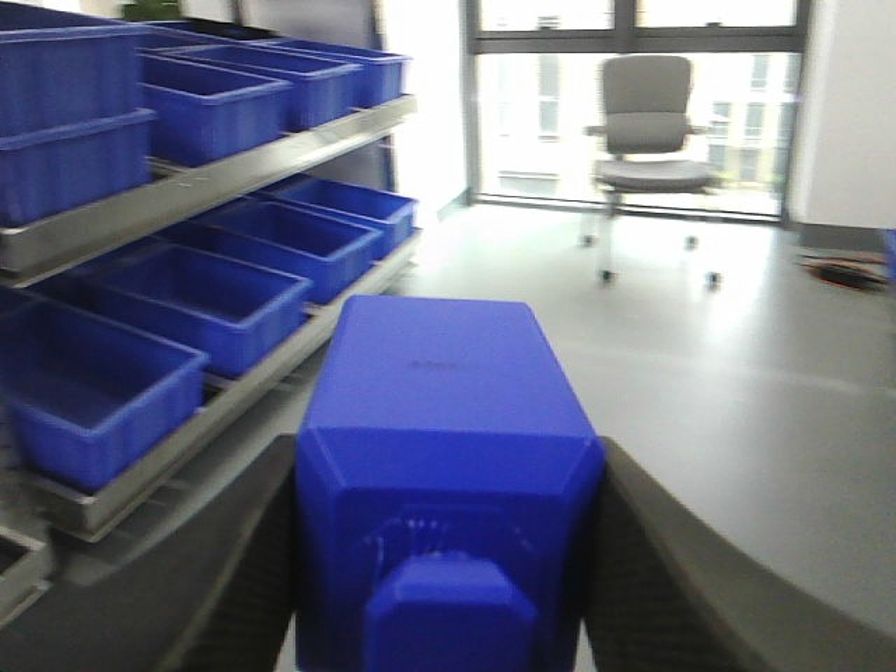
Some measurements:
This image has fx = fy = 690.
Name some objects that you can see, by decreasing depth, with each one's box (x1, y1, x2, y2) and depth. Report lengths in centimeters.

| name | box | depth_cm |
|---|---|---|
| gray office chair | [585, 55, 714, 283] | 321.5 |
| metal shelf rack | [0, 95, 420, 542] | 123.8 |

